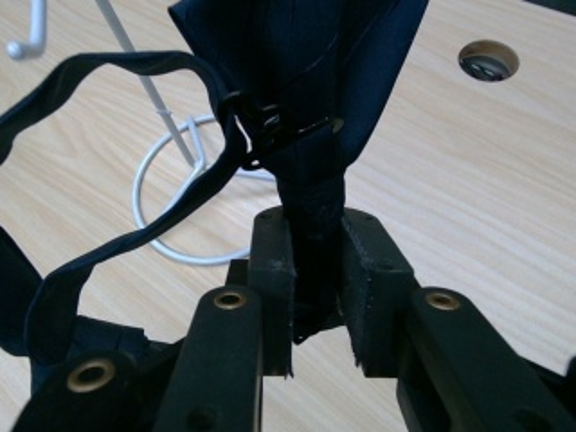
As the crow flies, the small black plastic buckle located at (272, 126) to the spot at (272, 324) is 4.0cm.
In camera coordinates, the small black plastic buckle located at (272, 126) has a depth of 7.8cm.
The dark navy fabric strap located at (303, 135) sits 7.8cm from the camera.
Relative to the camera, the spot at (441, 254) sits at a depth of 27.4cm.
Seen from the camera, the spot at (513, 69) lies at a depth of 34.0cm.
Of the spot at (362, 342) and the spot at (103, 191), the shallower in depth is the spot at (362, 342).
